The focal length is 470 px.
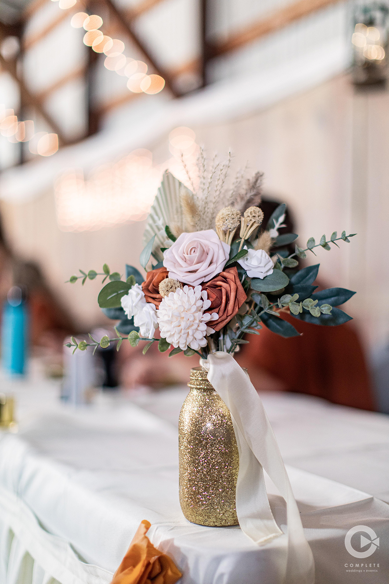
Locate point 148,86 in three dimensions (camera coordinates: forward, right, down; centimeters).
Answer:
(356, -35, -155)

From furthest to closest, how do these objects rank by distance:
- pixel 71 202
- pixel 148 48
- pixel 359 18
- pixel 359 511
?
1. pixel 71 202
2. pixel 148 48
3. pixel 359 18
4. pixel 359 511

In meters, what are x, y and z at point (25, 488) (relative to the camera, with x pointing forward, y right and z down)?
(0.80, -0.29, 0.33)

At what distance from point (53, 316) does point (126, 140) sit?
1937 mm

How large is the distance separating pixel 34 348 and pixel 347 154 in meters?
2.24

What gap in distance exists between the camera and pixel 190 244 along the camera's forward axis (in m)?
0.55

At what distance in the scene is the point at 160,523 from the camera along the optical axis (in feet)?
1.82

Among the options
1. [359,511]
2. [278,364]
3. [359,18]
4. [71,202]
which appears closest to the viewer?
[359,511]

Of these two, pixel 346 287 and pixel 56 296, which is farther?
pixel 56 296

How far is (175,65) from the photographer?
3.48m

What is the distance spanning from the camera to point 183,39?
11.1 ft

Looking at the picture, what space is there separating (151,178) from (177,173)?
15.8 inches

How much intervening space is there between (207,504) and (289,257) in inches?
12.1

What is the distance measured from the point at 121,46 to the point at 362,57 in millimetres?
1882

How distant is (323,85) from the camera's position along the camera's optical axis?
8.13 feet

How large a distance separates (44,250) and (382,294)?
404cm

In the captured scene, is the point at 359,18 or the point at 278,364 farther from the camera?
the point at 359,18

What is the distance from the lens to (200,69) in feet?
10.6

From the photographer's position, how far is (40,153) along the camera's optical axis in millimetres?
5125

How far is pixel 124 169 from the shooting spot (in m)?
3.86

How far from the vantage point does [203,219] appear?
2.00ft

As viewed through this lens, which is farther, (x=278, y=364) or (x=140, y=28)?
(x=140, y=28)

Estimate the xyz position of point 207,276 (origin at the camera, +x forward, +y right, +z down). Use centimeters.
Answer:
(54, 2, -2)
